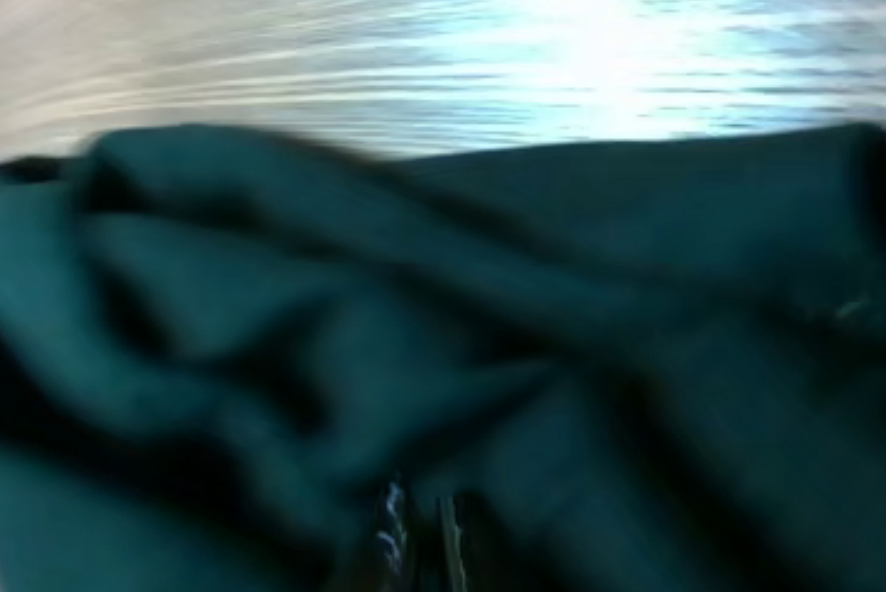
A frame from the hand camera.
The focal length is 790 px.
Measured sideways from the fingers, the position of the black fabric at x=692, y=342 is three centimetres right.
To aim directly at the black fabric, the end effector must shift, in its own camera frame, up.
